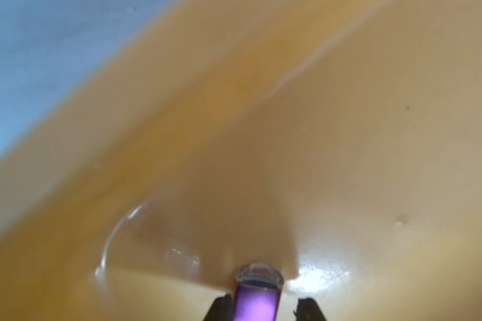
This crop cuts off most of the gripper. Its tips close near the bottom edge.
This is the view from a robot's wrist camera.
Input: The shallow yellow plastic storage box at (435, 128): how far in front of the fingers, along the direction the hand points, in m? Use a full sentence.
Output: Moving straight along its axis, the tool tip reaches the level of the shallow yellow plastic storage box at (435, 128) after 0.03 m.
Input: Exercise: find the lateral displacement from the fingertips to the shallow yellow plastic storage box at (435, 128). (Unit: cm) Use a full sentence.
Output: I need to move sideways to line up with the shallow yellow plastic storage box at (435, 128), and the move is 6 cm right.
